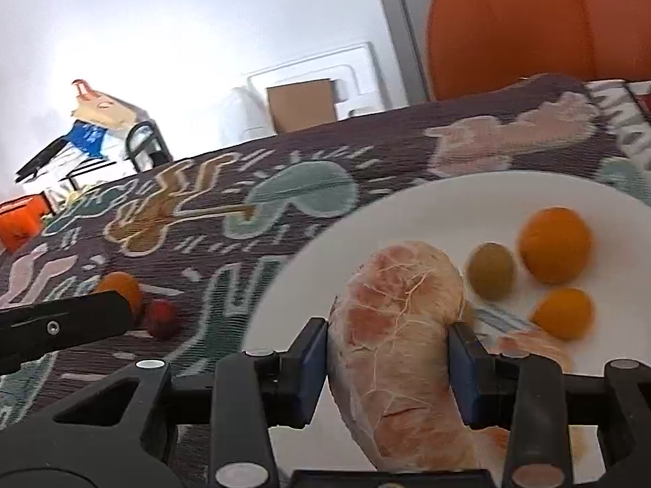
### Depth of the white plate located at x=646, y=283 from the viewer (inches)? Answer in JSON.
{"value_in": 8.0}

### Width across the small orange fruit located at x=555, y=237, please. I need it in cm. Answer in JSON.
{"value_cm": 3.7}

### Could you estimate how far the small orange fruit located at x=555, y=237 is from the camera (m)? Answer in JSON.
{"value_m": 0.231}

